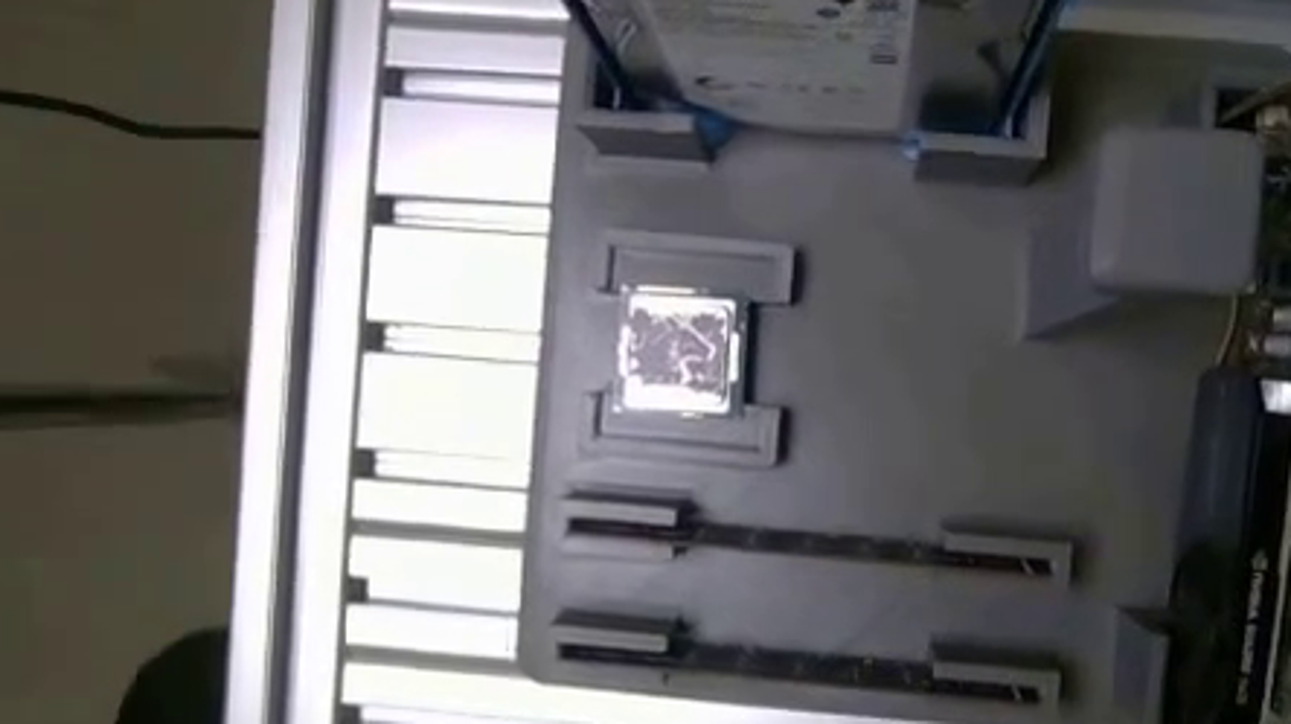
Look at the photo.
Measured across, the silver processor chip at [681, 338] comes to 3.6 centimeters.
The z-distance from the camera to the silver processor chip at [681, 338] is 33.2 centimeters.
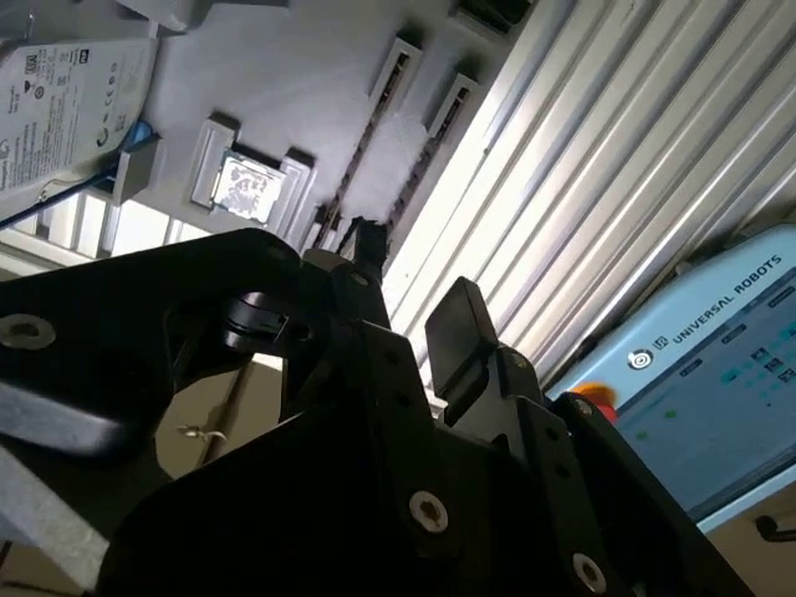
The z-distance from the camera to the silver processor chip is 29.2 centimeters.
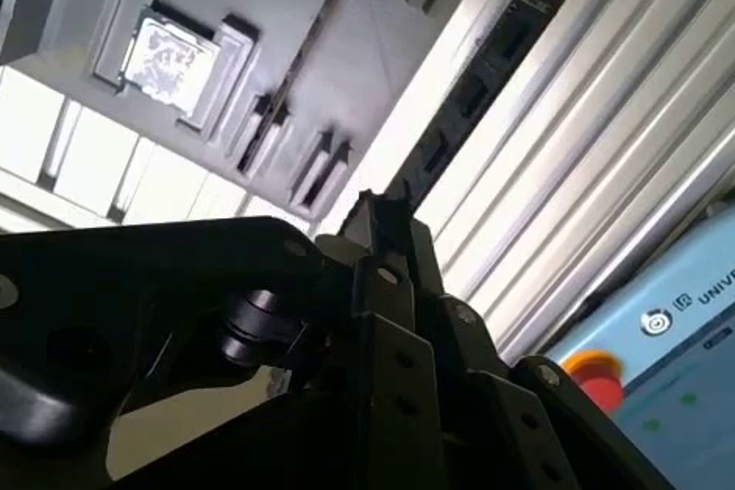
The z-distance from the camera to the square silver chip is 28.3 centimeters.
